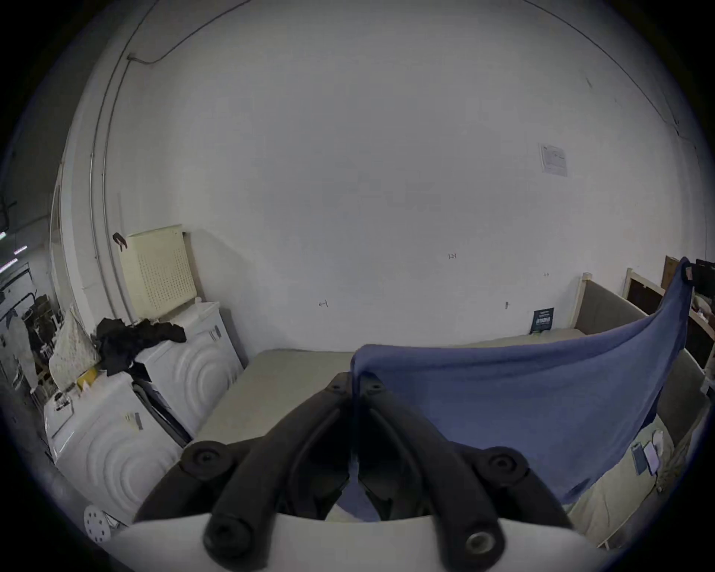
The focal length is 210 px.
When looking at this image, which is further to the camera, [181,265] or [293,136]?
[181,265]

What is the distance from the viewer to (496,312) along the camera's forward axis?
958 millimetres

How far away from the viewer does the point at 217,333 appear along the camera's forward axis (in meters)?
0.958

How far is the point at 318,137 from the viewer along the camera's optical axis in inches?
30.66

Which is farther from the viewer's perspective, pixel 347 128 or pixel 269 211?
pixel 269 211

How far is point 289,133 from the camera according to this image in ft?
2.553

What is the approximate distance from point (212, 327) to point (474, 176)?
57.87 inches

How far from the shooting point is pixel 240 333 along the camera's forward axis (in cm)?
120.2

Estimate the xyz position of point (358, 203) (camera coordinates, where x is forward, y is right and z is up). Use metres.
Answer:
(0.869, 0.004, 0.363)

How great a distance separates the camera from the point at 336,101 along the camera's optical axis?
708 mm

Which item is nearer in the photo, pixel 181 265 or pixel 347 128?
pixel 347 128

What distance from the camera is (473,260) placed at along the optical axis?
34.99 inches

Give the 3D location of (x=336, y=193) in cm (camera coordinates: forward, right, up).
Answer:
(86.4, -9.4, 41.1)

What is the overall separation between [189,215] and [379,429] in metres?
1.444

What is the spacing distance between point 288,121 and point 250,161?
27.5 centimetres

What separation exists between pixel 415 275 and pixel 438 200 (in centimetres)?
35.4

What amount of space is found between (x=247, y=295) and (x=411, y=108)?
4.164ft

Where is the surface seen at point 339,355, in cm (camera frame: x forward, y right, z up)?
(107.8, -9.8, -36.1)

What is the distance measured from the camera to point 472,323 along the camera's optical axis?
3.259 ft

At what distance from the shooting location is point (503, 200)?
2.544ft

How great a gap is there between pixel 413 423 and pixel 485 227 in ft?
3.293
